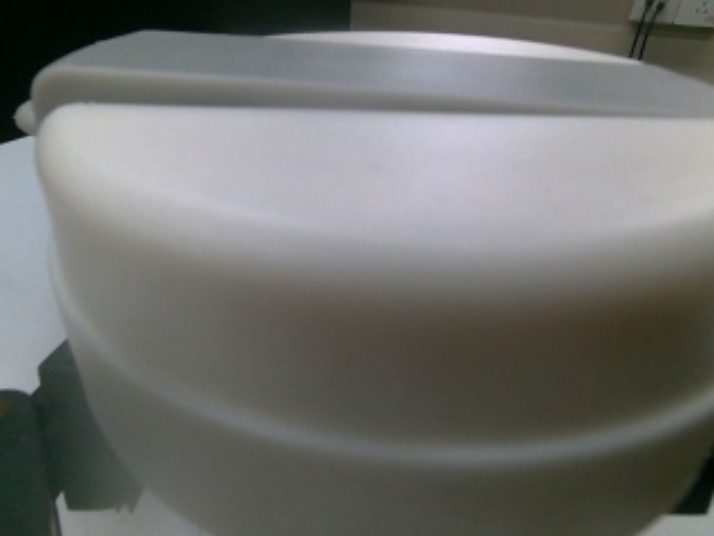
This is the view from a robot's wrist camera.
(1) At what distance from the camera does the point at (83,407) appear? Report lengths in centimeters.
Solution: 6.9 cm from the camera.
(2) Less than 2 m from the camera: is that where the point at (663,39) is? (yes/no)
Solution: Yes
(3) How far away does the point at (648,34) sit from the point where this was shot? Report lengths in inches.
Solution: The camera is 45.5 in from the point at (648,34).
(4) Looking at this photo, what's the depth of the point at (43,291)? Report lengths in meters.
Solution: It's roughly 0.227 m from the lens.
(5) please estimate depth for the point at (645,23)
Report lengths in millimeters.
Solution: Close to 1141 mm.
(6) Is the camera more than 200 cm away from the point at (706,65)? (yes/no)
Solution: No
